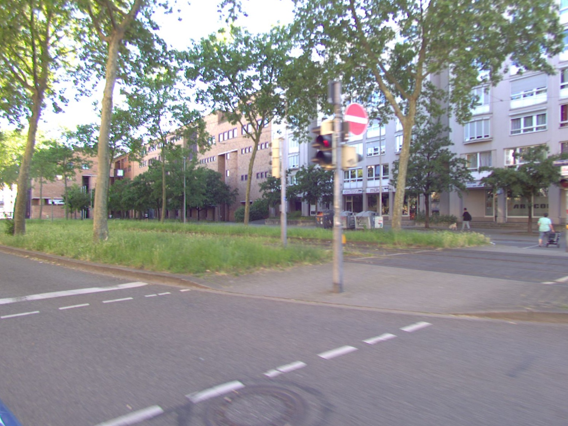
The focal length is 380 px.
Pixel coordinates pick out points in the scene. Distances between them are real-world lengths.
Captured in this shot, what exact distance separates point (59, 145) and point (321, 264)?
51.1m

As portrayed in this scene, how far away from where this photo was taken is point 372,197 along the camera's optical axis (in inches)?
1761

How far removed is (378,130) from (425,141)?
38.4 feet

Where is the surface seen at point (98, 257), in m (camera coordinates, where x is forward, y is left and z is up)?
(10.73, 5.21, -1.23)

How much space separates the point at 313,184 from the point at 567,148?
2341 cm

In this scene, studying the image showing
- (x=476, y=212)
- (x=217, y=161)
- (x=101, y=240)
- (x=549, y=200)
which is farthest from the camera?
(x=217, y=161)

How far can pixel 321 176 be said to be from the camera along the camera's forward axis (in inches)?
1559

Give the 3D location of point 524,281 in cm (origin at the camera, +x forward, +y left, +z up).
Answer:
(727, -462, -127)

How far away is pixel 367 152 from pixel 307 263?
34741 millimetres

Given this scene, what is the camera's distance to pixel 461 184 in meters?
28.8

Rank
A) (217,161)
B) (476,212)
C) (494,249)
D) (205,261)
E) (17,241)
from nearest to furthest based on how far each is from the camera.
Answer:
(205,261) < (494,249) < (17,241) < (476,212) < (217,161)

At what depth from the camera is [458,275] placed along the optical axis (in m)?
8.05

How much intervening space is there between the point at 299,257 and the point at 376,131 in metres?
34.1

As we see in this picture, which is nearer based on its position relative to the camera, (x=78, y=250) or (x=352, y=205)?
(x=78, y=250)

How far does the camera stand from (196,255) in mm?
9051

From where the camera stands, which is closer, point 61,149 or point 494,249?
point 494,249

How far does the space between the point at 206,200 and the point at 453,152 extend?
1267 inches

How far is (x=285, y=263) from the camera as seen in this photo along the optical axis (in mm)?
9495

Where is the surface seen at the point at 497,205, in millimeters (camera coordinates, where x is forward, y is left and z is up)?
(33432, -18831, 640)

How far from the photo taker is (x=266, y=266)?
924cm

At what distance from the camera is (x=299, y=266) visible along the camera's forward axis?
9.57 meters

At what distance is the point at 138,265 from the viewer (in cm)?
923

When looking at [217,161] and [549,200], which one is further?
[217,161]
